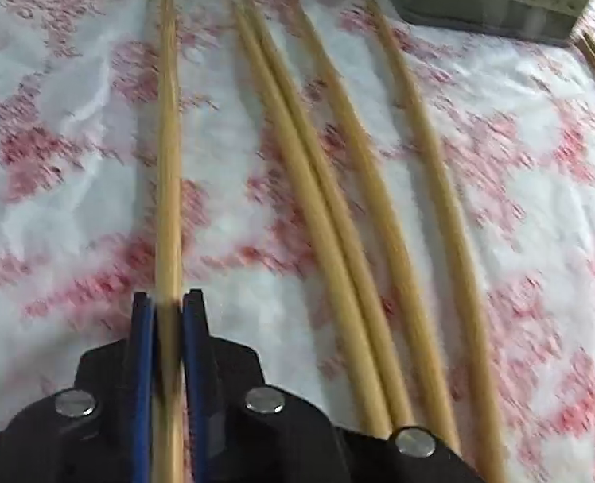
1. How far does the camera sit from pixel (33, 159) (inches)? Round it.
In this image, the depth of pixel (33, 159) is roughly 6 inches.
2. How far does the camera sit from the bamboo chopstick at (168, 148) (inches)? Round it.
In this image, the depth of the bamboo chopstick at (168, 148) is roughly 6 inches.
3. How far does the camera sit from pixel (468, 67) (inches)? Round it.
In this image, the depth of pixel (468, 67) is roughly 9 inches.
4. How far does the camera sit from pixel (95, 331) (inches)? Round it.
In this image, the depth of pixel (95, 331) is roughly 5 inches.
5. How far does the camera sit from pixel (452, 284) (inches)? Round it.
In this image, the depth of pixel (452, 284) is roughly 6 inches.
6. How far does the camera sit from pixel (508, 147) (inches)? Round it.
In this image, the depth of pixel (508, 147) is roughly 8 inches.
